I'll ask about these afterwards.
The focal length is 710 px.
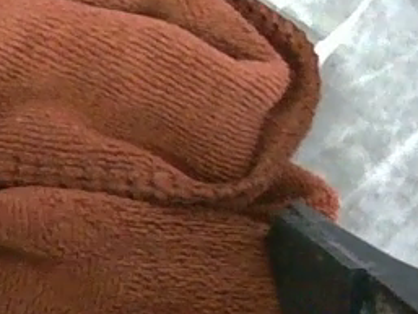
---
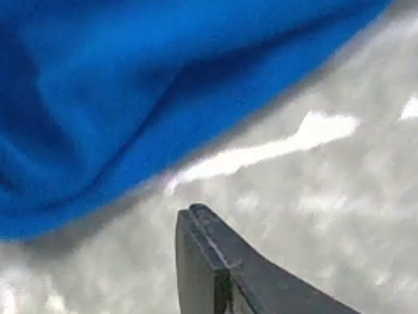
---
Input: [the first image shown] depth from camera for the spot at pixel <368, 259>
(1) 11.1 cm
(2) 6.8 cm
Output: (1) 11.1 cm
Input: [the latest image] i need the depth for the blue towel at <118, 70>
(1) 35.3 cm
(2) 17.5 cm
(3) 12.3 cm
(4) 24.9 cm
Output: (4) 24.9 cm
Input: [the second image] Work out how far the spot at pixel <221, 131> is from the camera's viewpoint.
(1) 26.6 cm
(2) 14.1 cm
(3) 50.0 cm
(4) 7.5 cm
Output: (1) 26.6 cm
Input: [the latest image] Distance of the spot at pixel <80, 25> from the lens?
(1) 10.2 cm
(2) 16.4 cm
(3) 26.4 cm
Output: (3) 26.4 cm
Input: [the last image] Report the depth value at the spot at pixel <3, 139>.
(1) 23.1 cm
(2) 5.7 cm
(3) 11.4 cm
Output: (1) 23.1 cm
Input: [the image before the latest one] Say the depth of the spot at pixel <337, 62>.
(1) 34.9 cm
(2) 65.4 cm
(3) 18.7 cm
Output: (3) 18.7 cm
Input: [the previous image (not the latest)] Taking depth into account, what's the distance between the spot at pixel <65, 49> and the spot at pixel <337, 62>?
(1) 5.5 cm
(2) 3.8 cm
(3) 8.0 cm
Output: (3) 8.0 cm
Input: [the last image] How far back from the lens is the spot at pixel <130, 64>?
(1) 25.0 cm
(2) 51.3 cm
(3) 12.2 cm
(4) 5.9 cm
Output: (1) 25.0 cm
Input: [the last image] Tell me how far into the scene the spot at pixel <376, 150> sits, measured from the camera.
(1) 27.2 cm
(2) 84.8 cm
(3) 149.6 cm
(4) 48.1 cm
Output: (1) 27.2 cm
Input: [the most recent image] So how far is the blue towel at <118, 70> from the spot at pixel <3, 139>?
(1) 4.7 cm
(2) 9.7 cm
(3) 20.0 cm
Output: (1) 4.7 cm
